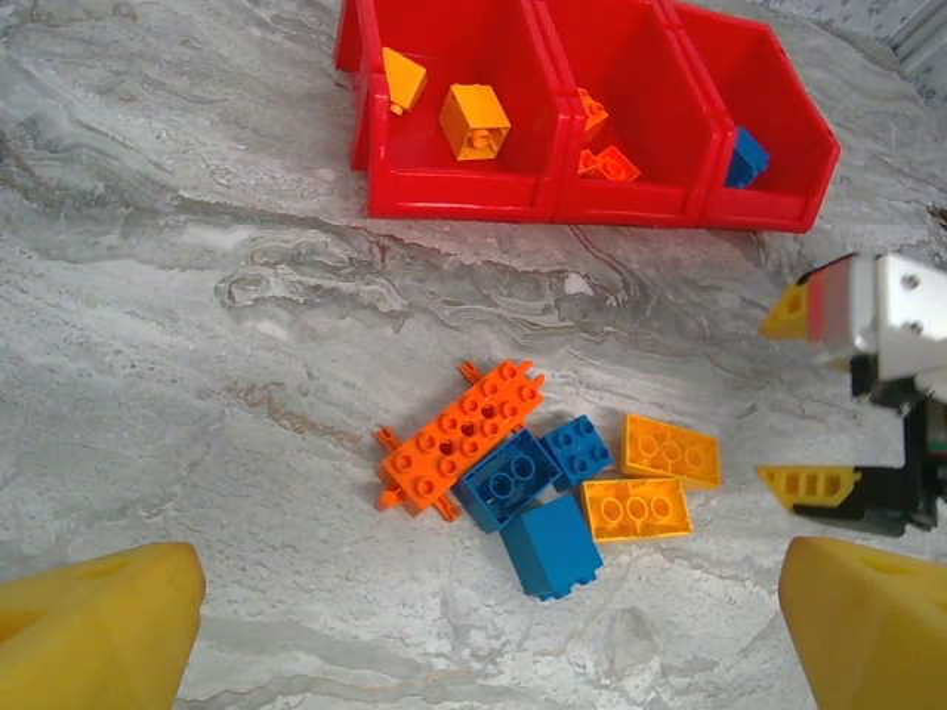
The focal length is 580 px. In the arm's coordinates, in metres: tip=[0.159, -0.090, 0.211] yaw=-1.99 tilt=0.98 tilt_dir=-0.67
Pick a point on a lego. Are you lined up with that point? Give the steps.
Lego: at (551, 546)
Going straight down, the gripper lands at: (334, 628)
Error right in the image ≈ 0.095 m
Error up in the image ≈ 0.037 m
Image right, in the arm's axes = (cos(yaw), sin(yaw)) = (cos(-1.99), sin(-1.99)) = (-0.407, -0.913)
Image up, in the arm's axes = (-sin(yaw), cos(yaw)) = (0.913, -0.407)
Move = error right * image right + error up * image up = 0.095 * (-0.407, -0.913) + 0.037 * (0.913, -0.407) = (-0.005, -0.102) m
New position = tip + move = (0.159, -0.090) + (-0.005, -0.102) = (0.154, -0.192) m
Distance to move = sqrt((-0.005)^2 + (-0.102)^2) = 0.102 m
Lined up (within 0.02 m)? 0.102 >= 0.02, so no
